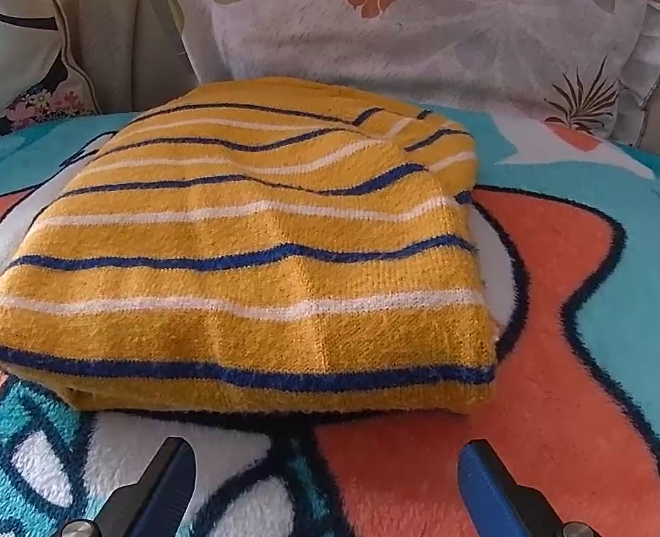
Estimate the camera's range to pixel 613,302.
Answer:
Approximately 19.3 cm.
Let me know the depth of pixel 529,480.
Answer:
Approximately 13.2 cm.
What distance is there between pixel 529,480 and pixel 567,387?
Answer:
Approximately 4.9 cm.
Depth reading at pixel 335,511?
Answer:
Approximately 12.8 cm.
